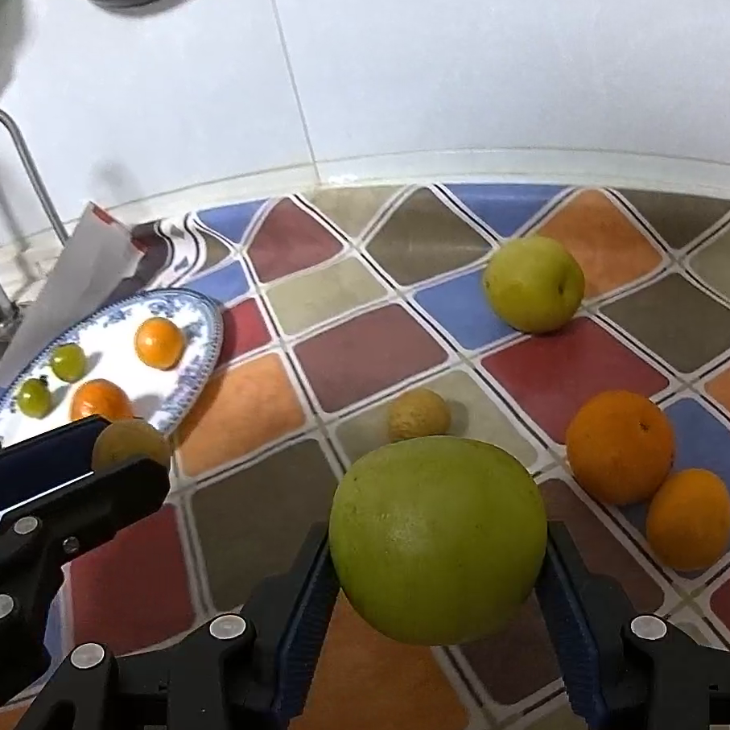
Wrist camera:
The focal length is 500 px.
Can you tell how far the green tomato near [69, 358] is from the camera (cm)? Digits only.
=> 27.9
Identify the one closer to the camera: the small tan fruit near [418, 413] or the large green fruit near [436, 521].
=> large green fruit
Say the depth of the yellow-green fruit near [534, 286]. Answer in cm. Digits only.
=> 22.4
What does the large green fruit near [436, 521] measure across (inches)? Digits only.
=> 1.8
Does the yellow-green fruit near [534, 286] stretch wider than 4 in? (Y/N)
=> N.
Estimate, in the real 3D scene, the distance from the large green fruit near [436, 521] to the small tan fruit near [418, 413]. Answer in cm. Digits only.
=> 10.6
